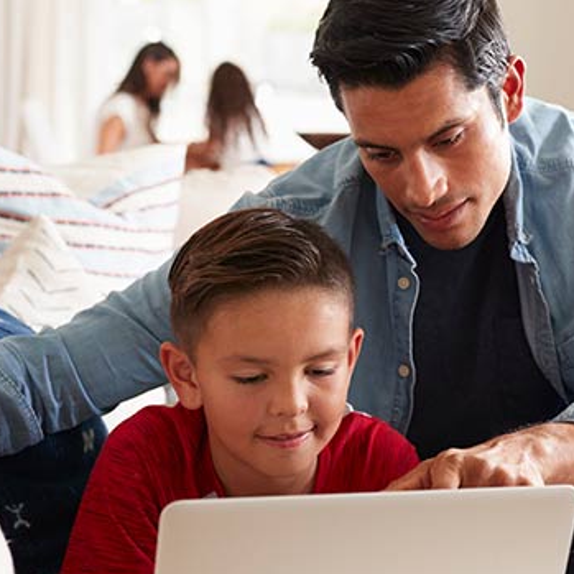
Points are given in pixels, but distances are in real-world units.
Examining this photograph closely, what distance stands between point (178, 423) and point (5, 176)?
3.59 feet

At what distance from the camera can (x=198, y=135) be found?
6884 mm

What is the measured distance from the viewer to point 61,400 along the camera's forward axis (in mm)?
1464

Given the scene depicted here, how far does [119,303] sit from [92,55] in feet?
17.3

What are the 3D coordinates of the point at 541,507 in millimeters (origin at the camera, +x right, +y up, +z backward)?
(189, -163, -1038)

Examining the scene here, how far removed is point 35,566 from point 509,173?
0.69 meters

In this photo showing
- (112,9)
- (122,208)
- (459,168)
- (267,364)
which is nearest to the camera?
(267,364)

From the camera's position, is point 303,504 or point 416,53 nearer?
point 303,504

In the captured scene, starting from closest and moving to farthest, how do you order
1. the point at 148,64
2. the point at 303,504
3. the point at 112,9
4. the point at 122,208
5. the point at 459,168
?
the point at 303,504 < the point at 459,168 < the point at 122,208 < the point at 148,64 < the point at 112,9

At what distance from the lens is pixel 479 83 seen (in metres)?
1.53

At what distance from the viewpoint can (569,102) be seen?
24.0 ft

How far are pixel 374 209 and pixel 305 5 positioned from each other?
554 cm

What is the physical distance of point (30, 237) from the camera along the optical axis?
81.4 inches

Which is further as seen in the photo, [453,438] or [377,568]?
[453,438]

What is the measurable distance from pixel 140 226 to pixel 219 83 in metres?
2.86

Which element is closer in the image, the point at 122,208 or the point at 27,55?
the point at 122,208

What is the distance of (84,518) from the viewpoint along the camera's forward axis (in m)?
1.32

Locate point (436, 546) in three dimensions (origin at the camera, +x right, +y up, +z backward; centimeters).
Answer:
(11, -19, -103)

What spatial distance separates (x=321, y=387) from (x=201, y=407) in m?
0.15

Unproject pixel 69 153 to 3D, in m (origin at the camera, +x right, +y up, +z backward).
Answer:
(-1.01, 0.62, -6.62)

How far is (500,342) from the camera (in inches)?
66.8

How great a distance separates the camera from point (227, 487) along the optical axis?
1.39 metres

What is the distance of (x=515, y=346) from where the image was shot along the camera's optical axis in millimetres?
1693
